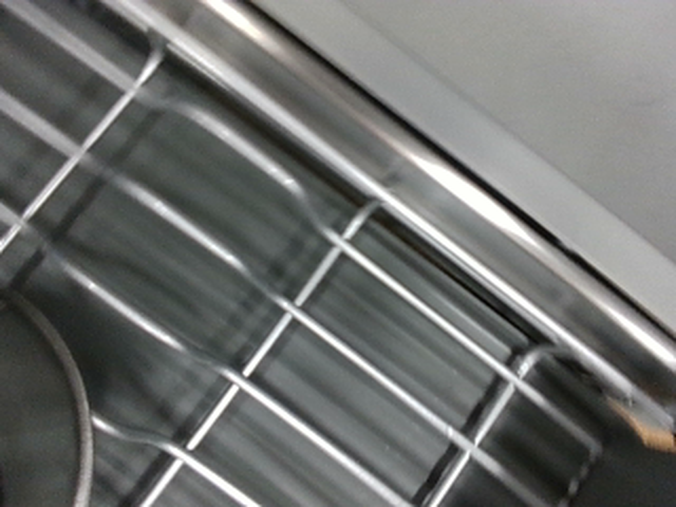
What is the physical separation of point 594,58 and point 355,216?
0.517ft

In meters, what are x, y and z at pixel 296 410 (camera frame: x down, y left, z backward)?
(0.060, 0.020, -0.243)

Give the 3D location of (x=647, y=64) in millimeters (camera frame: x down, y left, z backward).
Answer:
(-91, -145, -317)

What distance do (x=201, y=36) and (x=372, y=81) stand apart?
60 mm

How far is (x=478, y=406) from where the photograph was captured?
25.4 cm

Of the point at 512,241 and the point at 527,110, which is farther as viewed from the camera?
the point at 527,110

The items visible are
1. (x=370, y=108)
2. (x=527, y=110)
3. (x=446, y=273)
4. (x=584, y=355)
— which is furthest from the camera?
(x=527, y=110)

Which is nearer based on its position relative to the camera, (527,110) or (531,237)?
(531,237)

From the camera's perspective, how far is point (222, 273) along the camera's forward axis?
245mm

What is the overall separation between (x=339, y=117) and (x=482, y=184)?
43 mm

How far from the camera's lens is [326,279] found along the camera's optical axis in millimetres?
250

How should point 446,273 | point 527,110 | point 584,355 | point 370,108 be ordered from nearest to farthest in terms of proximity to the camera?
point 370,108 < point 584,355 < point 446,273 < point 527,110

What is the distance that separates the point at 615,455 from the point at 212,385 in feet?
0.50

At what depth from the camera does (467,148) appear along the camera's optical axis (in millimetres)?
172

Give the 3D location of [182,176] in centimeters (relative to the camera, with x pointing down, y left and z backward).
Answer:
(-2.9, 6.3, -24.7)

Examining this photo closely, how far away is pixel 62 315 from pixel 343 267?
0.10 metres

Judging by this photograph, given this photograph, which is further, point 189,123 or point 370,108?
point 189,123

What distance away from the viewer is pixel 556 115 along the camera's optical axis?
0.30m

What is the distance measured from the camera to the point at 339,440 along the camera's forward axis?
245 millimetres

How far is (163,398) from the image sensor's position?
236 mm

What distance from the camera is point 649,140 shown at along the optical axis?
312 millimetres

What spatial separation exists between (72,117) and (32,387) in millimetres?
108

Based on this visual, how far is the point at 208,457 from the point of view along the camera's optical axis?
0.768ft
